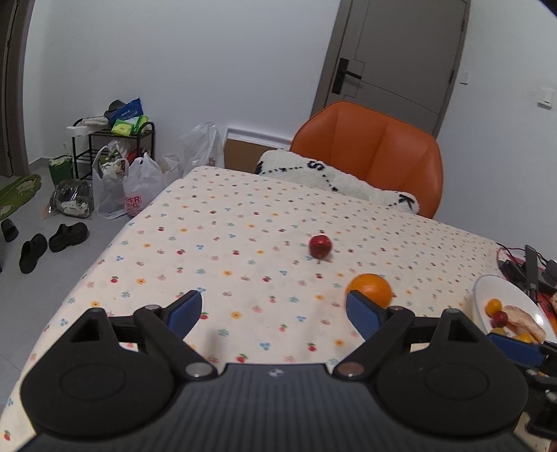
Query: Estimate the distance between the camera and the spot at (133, 154). Use cm.
Result: 141.7
Query: Which one is more distant from the lens: the spot at (377, 187) or the spot at (252, 272)?
Result: spot at (377, 187)
Query: How far away does the spot at (396, 260) sit from the point where this was shot? Use cm.
Result: 31.7
